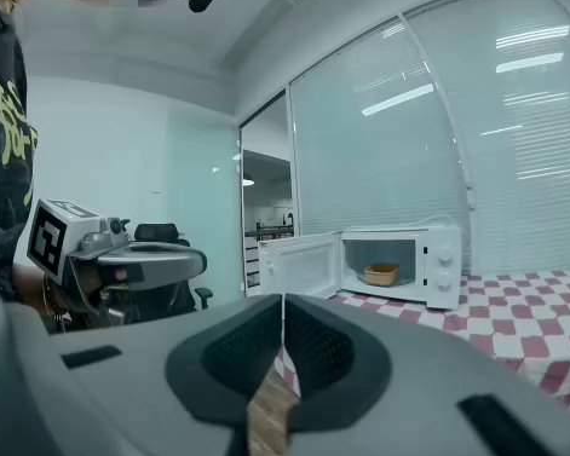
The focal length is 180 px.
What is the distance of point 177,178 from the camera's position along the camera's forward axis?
1660 mm

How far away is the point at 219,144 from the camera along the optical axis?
6.456ft

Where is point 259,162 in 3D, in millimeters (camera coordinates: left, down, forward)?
(302, -768, 2026)

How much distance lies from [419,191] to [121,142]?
244.0cm

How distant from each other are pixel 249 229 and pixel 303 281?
5.336ft

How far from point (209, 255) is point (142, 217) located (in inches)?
30.91

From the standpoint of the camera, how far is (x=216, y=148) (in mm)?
1937

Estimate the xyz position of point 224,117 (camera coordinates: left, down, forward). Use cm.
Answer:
(79.2, -141.1, 201.0)

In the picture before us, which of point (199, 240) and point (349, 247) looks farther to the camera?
point (199, 240)

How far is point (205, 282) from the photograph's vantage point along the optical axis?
1.813 m

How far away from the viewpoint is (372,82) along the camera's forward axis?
0.852 meters

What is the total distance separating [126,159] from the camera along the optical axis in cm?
133.7

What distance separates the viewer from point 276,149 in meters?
1.753

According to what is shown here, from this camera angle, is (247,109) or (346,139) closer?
(346,139)

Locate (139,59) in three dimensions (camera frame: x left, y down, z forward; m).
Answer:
(1.789, -1.965, 1.245)

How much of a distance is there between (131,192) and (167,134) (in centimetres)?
72.8

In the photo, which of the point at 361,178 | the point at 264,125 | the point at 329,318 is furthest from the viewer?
the point at 264,125

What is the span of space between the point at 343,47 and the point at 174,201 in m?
2.041

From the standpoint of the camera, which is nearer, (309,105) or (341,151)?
(341,151)

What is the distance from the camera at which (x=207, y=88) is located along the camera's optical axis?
1.846 m

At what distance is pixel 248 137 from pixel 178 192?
1.098 m

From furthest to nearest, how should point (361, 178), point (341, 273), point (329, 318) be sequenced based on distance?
point (361, 178) → point (341, 273) → point (329, 318)

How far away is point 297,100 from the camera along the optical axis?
1343 mm
